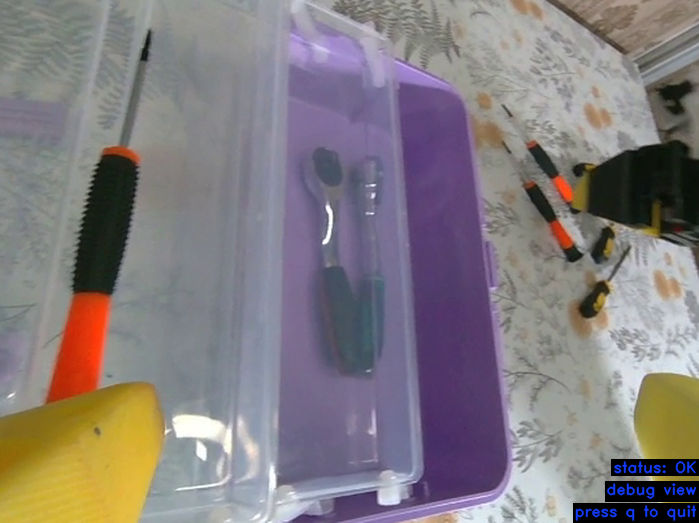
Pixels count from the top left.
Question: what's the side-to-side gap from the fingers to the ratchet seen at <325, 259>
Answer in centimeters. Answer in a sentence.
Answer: The horizontal offset in the image from the tool tip to the ratchet seen at <325, 259> is 4.4 cm left.

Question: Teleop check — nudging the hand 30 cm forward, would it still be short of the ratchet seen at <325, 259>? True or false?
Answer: false

